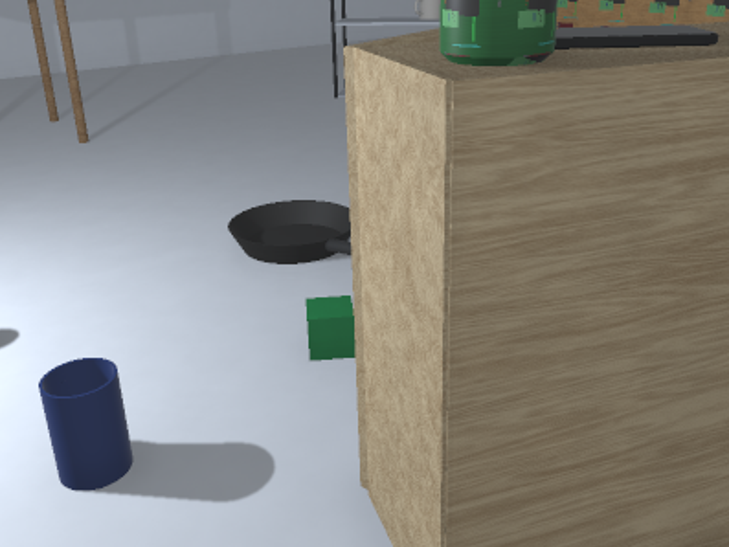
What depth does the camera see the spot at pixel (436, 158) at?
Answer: Around 43.2 cm.
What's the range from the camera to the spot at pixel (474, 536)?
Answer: Around 54.5 cm.
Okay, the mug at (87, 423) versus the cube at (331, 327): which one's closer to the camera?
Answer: The mug.
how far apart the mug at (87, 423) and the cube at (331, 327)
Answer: Around 33.3 cm.
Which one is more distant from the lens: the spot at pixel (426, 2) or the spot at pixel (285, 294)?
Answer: The spot at pixel (426, 2).
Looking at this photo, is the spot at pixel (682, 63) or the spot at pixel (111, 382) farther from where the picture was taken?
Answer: The spot at pixel (111, 382).
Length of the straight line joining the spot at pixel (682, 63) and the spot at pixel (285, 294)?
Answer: Around 79.7 cm.
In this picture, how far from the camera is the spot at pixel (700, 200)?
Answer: Around 49.0 cm.
